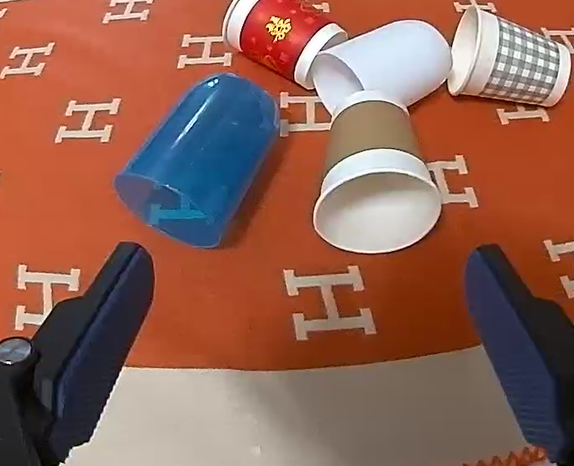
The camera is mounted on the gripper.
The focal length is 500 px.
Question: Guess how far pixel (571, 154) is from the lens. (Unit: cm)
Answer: 35.1 cm

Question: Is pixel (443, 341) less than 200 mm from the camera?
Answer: No

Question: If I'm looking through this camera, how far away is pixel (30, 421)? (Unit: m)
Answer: 0.075 m

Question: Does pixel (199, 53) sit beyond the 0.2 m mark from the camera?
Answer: Yes

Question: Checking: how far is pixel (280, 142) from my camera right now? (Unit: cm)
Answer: 36.1 cm

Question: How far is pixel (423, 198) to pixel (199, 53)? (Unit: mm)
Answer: 239 mm

